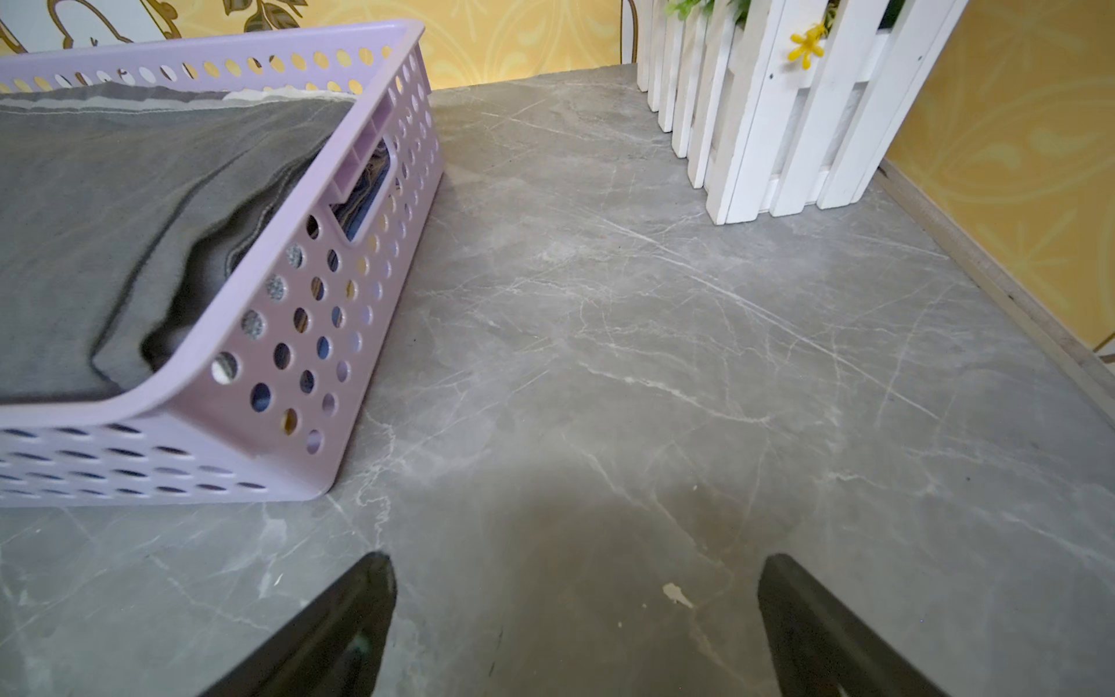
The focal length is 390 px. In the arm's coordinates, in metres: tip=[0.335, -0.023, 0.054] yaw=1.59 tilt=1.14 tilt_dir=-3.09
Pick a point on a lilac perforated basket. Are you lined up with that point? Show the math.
Lilac perforated basket: at (180, 441)
Where the gripper would land if lowered straight down: (577, 606)
Gap right in the image ≈ -0.107 m
Gap up in the image ≈ 0.027 m
Image right, in the arm's axes = (cos(yaw), sin(yaw)) = (cos(1.59), sin(1.59)) = (-0.019, 1.000)
Image up, in the arm's axes = (-sin(yaw), cos(yaw)) = (-1.000, -0.019)
Move = gap right × image right + gap up × image up = -0.107 × (-0.019, 1.000) + 0.027 × (-1.000, -0.019) = (-0.025, -0.108) m
Target = tip + move = (0.335, -0.023) + (-0.025, -0.108) = (0.310, -0.131) m
Distance to move = √((-0.025)² + (-0.108)²) = 0.111 m
Lined up (within 0.02 m)? 0.111 ≥ 0.02, so no
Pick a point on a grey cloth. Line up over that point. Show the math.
Grey cloth: at (137, 170)
Where the gripper would land if lowered straight down: (577, 606)
Gap right in the image ≈ -0.193 m
Gap up in the image ≈ 0.145 m
Image right, in the arm's axes = (cos(yaw), sin(yaw)) = (cos(1.59), sin(1.59)) = (-0.019, 1.000)
Image up, in the arm's axes = (-sin(yaw), cos(yaw)) = (-1.000, -0.019)
Move = gap right × image right + gap up × image up = -0.193 × (-0.019, 1.000) + 0.145 × (-1.000, -0.019) = (-0.141, -0.196) m
Target = tip + move = (0.335, -0.023) + (-0.141, -0.196) = (0.194, -0.219) m
Distance to move = √((-0.141)² + (-0.196)²) = 0.241 m
Lined up to begin with (within 0.02 m)? 0.241 ≥ 0.02, so no
